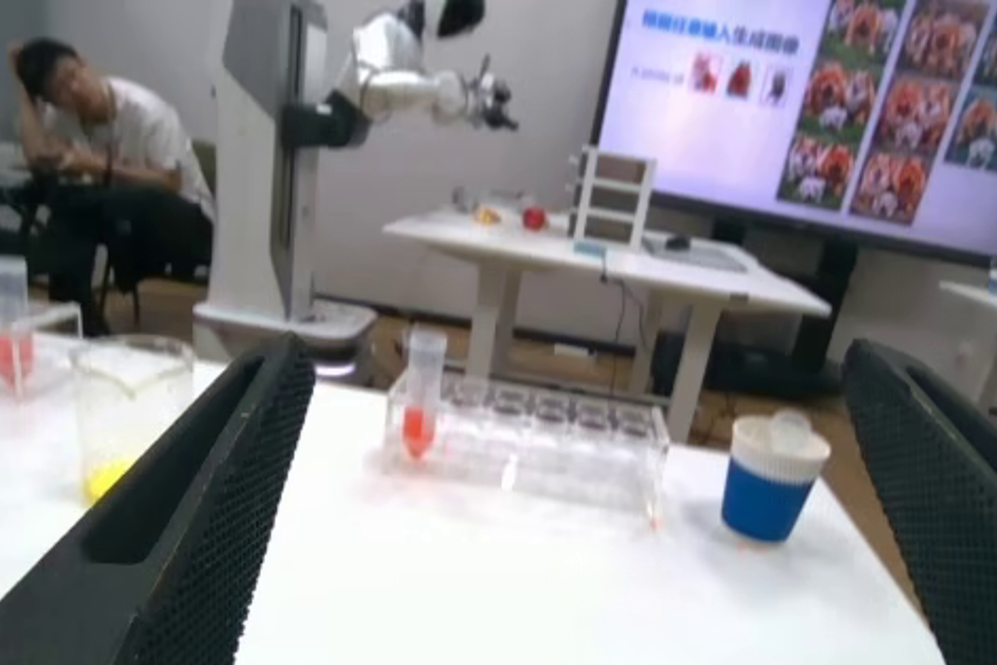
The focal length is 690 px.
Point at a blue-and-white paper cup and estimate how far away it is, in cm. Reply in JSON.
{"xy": [777, 456], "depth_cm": 54.6}
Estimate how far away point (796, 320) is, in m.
3.422
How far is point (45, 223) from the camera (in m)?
2.369
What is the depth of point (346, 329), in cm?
237.3
